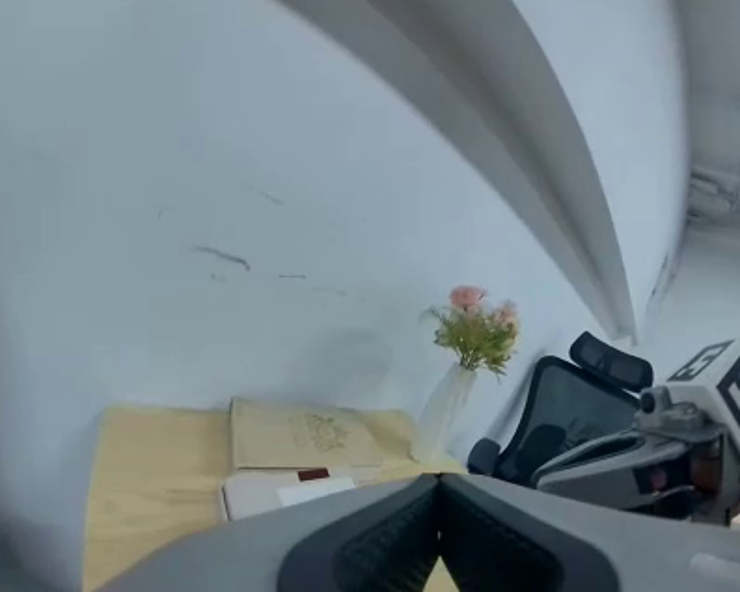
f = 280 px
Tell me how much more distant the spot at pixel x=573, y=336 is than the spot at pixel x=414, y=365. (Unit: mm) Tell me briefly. Depth difference is 514 millimetres.
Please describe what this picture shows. The picture shows a closed, empty gripper in front of a light wooden table bearing flat box-like items and a pale vase of flowers, with a black mesh chair and other equipment to the right and a scuffed pale wall behind.
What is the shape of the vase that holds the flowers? The vase is tall and slender.
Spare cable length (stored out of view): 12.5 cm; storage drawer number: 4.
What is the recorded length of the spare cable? The recorded length of the spare cable is 12.5 cm.
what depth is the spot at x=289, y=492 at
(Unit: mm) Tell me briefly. The spot at x=289, y=492 sits about 273 millimetres away.
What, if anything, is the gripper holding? The gripper is not holding anything.
